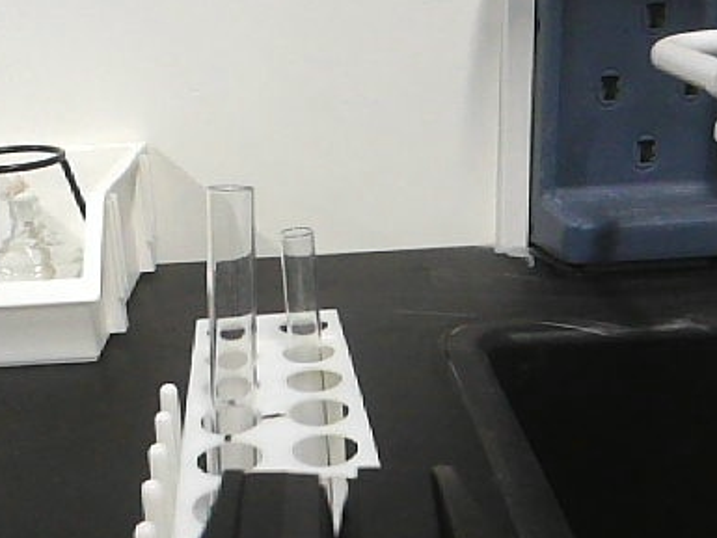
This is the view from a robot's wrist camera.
what depth is point 190,516 at
Answer in a sentence.
Answer:
Point 190,516 appears at a camera distance of 29.6 centimetres.
Distance of point 265,492 from the lens? Answer in a sentence.
Answer:
Point 265,492 sits 10.7 centimetres from the camera.
What's the camera depth reading for point 522,322? Answer in a sentence.
Answer:
The distance between the lens and point 522,322 is 67.4 centimetres.
